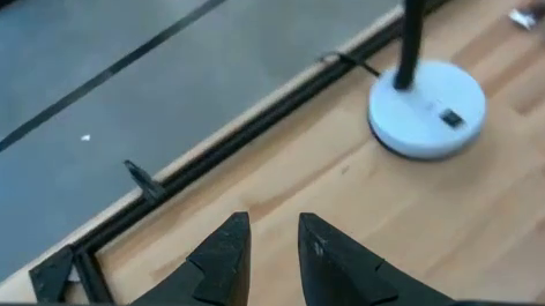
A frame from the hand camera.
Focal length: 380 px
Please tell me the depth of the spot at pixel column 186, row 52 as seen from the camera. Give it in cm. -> approx. 184.1 cm
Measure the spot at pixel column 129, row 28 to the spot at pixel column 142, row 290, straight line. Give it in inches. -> approx. 74.9 in
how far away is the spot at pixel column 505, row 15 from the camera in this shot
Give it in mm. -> approx. 528 mm
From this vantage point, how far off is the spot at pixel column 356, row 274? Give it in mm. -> approx. 69 mm
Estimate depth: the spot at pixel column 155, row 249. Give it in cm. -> approx. 45.0 cm
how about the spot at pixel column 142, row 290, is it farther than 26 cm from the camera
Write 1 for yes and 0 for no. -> 1
